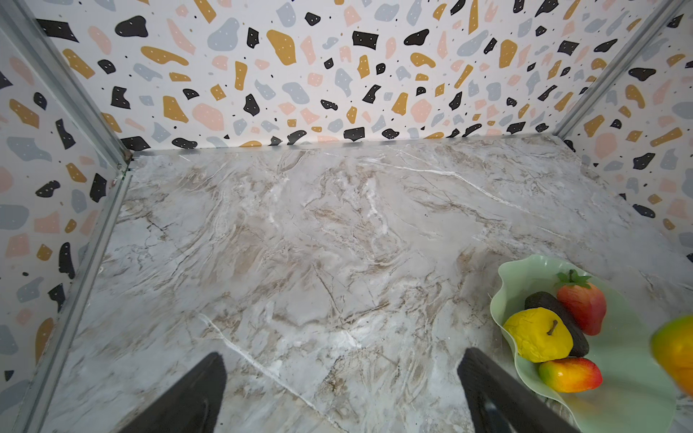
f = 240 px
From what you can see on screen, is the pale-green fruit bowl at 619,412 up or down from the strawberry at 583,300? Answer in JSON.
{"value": "down"}
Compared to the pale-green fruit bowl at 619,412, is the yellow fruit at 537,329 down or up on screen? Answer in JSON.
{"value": "up"}
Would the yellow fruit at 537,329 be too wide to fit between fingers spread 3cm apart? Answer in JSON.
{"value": true}
